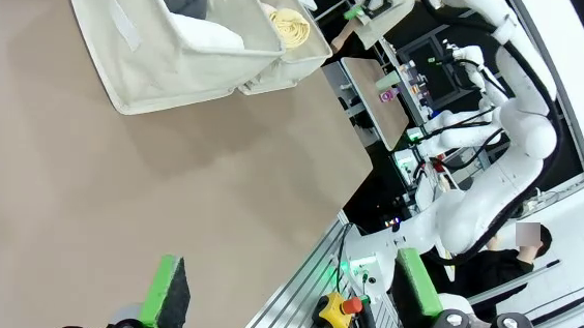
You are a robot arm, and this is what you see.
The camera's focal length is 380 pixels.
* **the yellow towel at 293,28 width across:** 2.1 inches
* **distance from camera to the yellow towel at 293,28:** 25.8 inches
